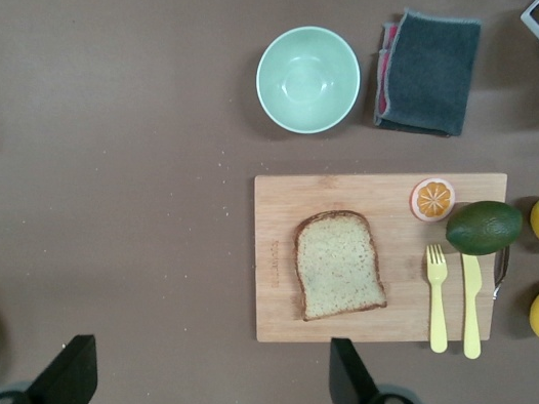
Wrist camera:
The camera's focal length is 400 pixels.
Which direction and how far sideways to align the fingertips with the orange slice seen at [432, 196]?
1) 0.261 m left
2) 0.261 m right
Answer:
2
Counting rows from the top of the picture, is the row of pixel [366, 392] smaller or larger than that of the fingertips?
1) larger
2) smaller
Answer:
1
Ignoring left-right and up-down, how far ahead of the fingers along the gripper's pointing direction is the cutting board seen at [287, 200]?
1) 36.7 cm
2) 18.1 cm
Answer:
1
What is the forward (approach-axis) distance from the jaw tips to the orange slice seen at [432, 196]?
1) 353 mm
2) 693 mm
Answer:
1
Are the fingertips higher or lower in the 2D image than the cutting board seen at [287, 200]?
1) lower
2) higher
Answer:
1
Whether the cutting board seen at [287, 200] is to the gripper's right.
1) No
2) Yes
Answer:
2
